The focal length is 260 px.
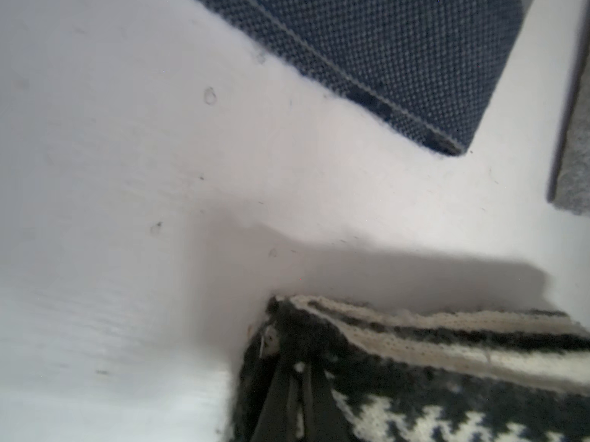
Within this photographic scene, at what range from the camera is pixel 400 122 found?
0.360ft

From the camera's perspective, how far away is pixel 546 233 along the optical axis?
0.149 m

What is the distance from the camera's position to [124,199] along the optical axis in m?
0.088

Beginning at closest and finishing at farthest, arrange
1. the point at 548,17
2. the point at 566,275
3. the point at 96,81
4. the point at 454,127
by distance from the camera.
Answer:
the point at 96,81 < the point at 454,127 < the point at 548,17 < the point at 566,275

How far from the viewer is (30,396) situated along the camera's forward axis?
8.8 centimetres

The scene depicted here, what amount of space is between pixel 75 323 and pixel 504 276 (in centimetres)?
20.0

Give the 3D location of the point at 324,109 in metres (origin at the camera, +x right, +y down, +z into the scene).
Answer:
(0.012, -0.043, 0.104)

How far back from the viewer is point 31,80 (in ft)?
0.256

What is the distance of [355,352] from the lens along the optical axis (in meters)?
0.090

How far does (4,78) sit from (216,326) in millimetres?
98

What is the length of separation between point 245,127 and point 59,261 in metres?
0.075

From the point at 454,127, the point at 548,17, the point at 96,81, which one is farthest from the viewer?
the point at 548,17

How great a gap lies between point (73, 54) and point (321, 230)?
9.9cm

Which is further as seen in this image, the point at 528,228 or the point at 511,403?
the point at 528,228

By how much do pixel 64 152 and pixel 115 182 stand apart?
0.052 feet

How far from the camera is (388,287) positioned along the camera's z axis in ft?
0.400

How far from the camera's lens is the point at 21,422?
0.088m

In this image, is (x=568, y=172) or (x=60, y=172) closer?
(x=60, y=172)

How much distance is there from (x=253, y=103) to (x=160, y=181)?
0.140 ft

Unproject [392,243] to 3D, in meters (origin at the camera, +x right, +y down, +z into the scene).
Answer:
(0.046, 0.010, 0.119)

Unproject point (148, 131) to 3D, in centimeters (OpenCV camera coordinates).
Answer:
(-5.0, -2.9, 8.8)

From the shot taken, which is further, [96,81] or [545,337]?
[545,337]

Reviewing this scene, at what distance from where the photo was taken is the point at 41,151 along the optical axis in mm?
81
